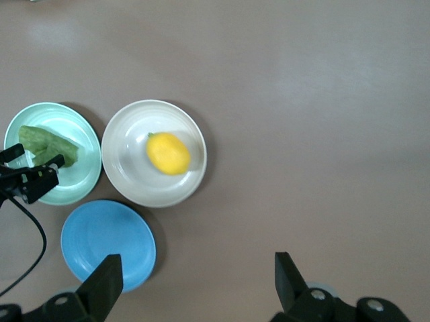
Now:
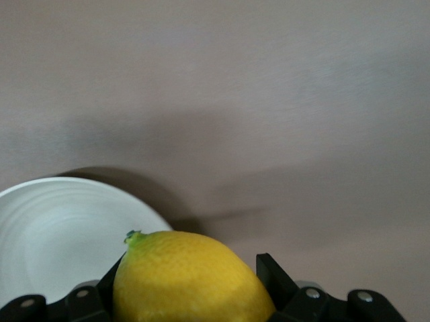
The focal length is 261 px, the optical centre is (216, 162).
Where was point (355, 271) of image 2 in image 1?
[278, 150]
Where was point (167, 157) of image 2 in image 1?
[193, 92]
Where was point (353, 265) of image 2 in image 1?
[277, 147]
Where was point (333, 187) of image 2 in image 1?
[267, 108]
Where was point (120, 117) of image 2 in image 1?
[174, 74]
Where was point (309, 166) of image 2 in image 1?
[256, 97]
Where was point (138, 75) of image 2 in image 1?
[182, 56]
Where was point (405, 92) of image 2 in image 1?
[299, 64]
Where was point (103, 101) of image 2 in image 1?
[167, 67]
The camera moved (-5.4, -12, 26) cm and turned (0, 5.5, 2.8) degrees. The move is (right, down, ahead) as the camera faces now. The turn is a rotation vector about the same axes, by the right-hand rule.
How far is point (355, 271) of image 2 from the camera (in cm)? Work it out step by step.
Same point in image 1: (278, 150)
Lens distortion: small
Corrected for the turn = (278, 150) rotated by (0, -5.5, -2.8) degrees = (251, 148)
Shift in y = 148 − 271 = -123 px
Pixels from centre = 148 − 162 = -14 px
Depth = (focal length × move down − pixels from centre × move ahead) ÷ shift = (261 × (-12) − (-14) × 26) ÷ (-123) = (-3132 − (-364)) ÷ (-123) = -2768 ÷ (-123) = 22.5 cm
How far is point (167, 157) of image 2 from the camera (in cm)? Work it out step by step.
Same point in image 1: (193, 92)
Lens distortion: small
Corrected for the turn = (193, 92) rotated by (0, -5.5, -2.8) degrees = (164, 93)
Shift in y = 93 − 157 = -64 px
Pixels from centre = 93 − 162 = -69 px
Depth = (focal length × move down − pixels from centre × move ahead) ÷ shift = (261 × (-12) − (-69) × 26) ÷ (-64) = (-3132 − (-1794)) ÷ (-64) = -1338 ÷ (-64) = 20.9 cm
